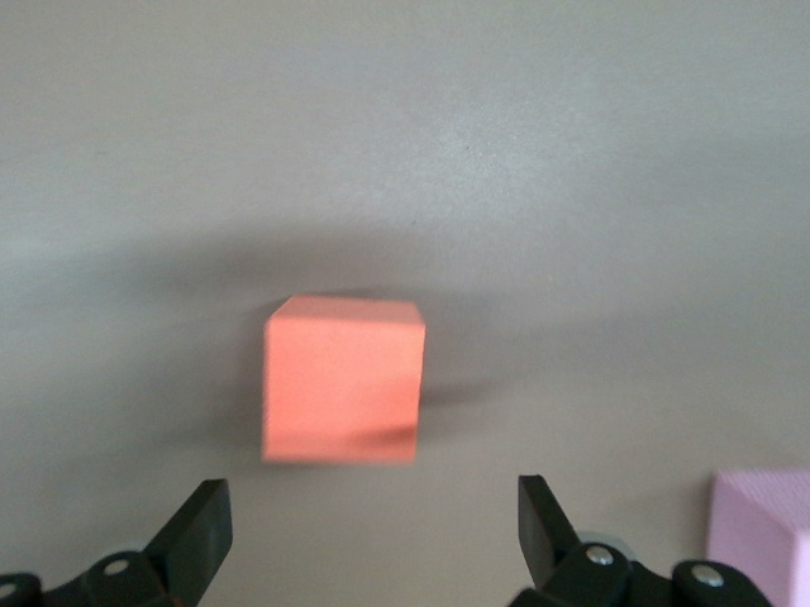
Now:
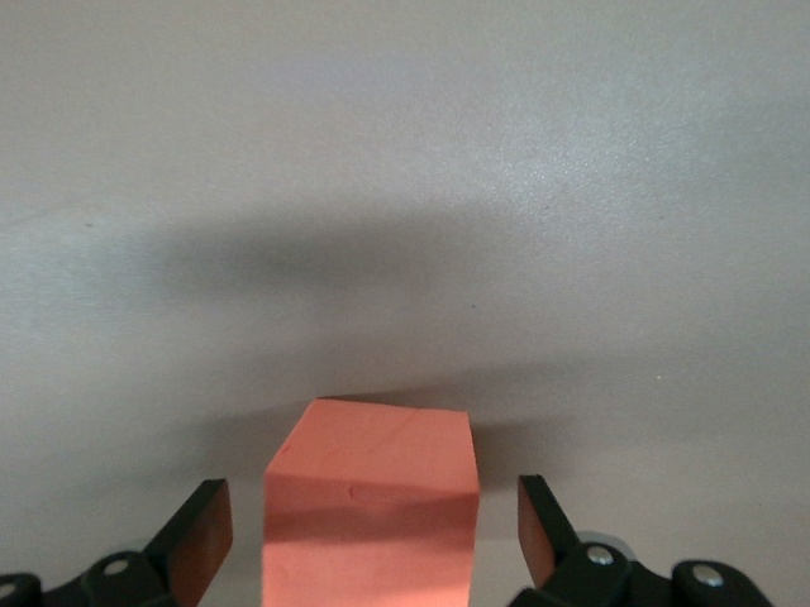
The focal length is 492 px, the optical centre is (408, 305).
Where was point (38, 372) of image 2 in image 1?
[51, 277]
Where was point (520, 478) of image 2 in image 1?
on the gripper
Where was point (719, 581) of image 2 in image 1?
on the gripper
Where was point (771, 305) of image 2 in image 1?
[628, 220]
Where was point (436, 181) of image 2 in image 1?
[385, 122]
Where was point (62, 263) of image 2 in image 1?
[76, 183]
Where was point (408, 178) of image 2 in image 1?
[364, 119]
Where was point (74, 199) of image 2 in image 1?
[88, 128]
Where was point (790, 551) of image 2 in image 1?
[646, 406]
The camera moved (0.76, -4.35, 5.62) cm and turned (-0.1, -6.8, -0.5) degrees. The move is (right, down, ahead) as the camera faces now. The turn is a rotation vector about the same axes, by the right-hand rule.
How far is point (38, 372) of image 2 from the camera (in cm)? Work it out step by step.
Same point in image 1: (51, 277)
Lens distortion: small
Without the rotation = (51, 277) rotated by (0.1, 6.8, 0.5) degrees = (134, 276)
Disparity in x = 134 − 38 = 96 px
Pixels from centre = 134 − 408 = -274 px
Depth = (focal length × move right − pixels from centre × move ahead) ÷ disparity = (492 × 0.76 − (-274) × 5.62) ÷ 96 = (373.92 − (-1539.88)) ÷ 96 = 1913.8 ÷ 96 = 19.9 cm
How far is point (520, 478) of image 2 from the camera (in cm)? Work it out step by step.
Same point in image 1: it moves with the camera, so can't triangulate
Depth by eye ≈ 14.5 cm
